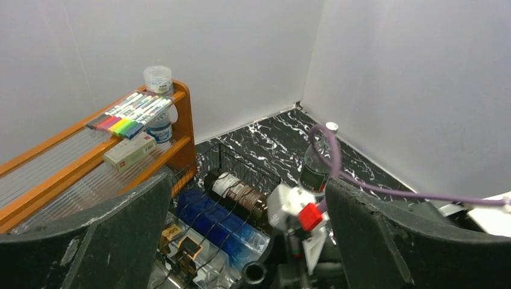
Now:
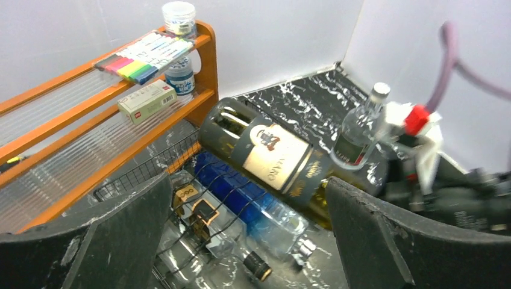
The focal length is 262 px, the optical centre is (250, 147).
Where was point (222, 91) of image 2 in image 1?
[197, 136]
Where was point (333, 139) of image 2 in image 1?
[299, 170]
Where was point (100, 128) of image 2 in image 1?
[86, 179]
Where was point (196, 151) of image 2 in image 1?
[177, 192]
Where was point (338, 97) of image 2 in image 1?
[301, 133]
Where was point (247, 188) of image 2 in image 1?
[226, 222]
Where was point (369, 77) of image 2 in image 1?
[324, 114]
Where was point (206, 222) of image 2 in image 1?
[192, 257]
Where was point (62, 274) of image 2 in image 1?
on the gripper
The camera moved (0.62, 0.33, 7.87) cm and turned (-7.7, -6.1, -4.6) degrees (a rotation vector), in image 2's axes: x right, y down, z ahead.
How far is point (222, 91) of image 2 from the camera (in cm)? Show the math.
Same point in image 1: (197, 136)
Lens distortion: small
With the camera's turn undone = (197, 136) rotated by (7.7, 6.1, 4.6) degrees = (227, 98)
Disparity in y = 98 - 91 = 7 px, too small to triangulate
Estimated depth ≈ 84.2 cm
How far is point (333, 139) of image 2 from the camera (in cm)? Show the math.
Same point in image 1: (299, 170)
Lens distortion: small
With the camera's turn undone = (299, 170) rotated by (7.7, 6.1, 4.6) degrees = (328, 140)
Disparity in x = 328 - 333 = -5 px, too small to triangulate
Estimated depth ≈ 74.9 cm
